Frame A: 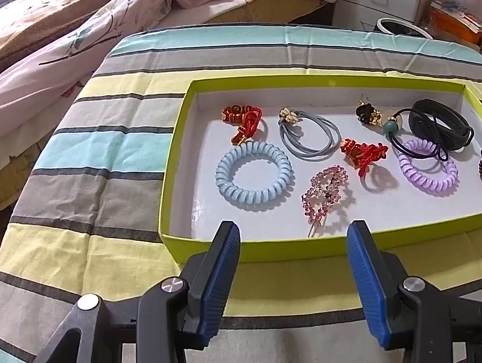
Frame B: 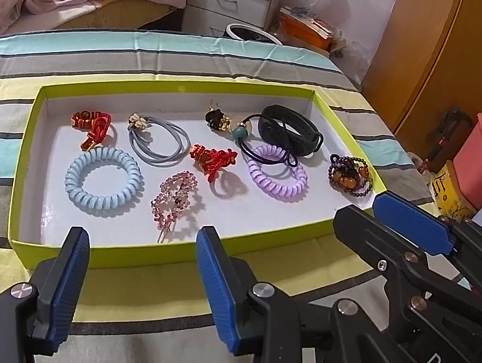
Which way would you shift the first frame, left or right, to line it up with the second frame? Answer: left
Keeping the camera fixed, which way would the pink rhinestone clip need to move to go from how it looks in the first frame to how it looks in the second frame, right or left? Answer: left
